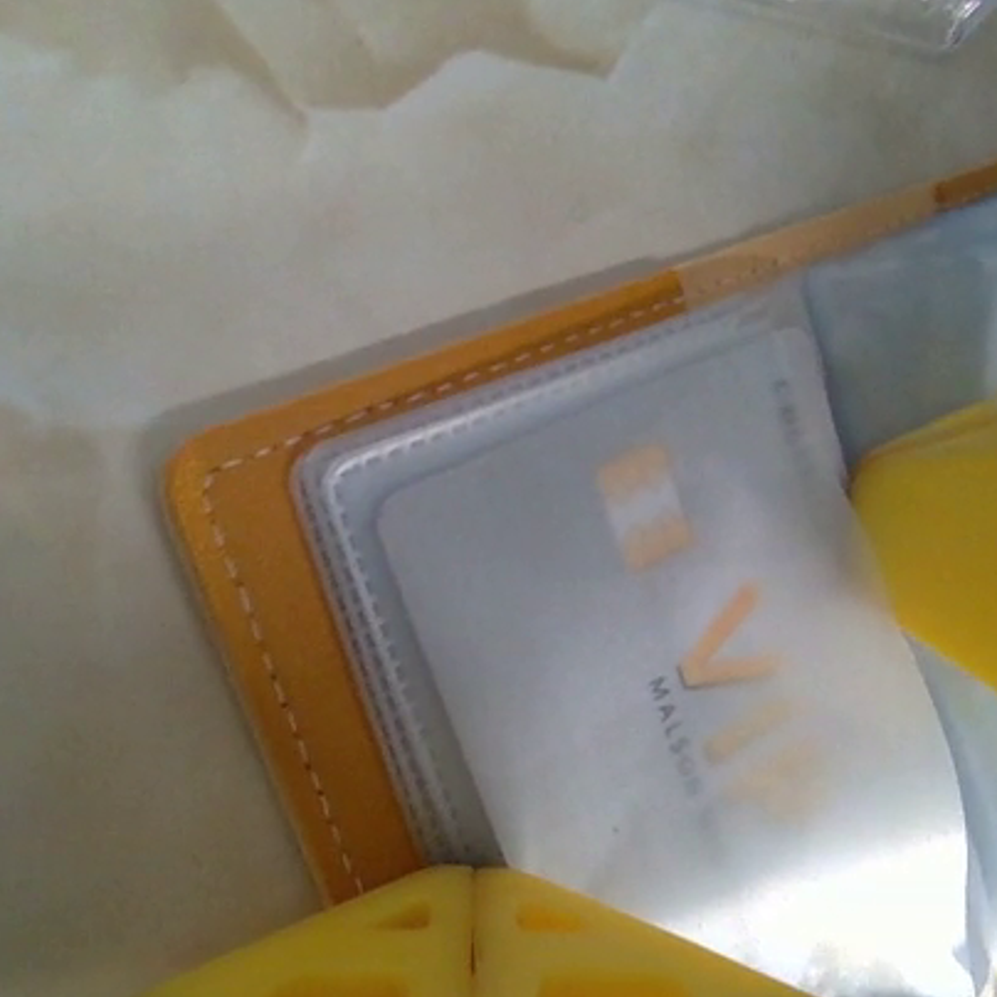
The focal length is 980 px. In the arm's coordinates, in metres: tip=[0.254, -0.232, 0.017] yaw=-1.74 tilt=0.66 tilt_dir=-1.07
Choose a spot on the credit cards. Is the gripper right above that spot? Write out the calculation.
Credit cards: at (679, 682)
Where the gripper would land: (448, 902)
Error right in the image: about 0.022 m
Error up in the image: about 0.022 m
Image right, in the arm's axes = (cos(yaw), sin(yaw)) = (cos(-1.74), sin(-1.74)) = (-0.168, -0.986)
Image up, in the arm's axes = (-sin(yaw), cos(yaw)) = (0.986, -0.168)
Move = error right * image right + error up * image up = 0.022 * (-0.168, -0.986) + 0.022 * (0.986, -0.168) = (0.018, -0.025) m
New position = tip + move = (0.254, -0.232) + (0.018, -0.025) = (0.272, -0.257) m
Distance to move = sqrt(0.018^2 + (-0.025)^2) = 0.031 m
Lined up (within 0.02 m)? 0.031 >= 0.02, so no
